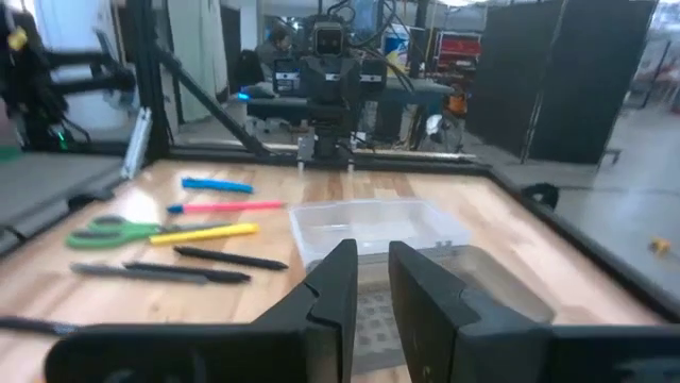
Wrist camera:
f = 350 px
Question: I want to know the distance between the gripper fingertips and the black pen located at [189, 251].
Answer: About 36.8 centimetres.

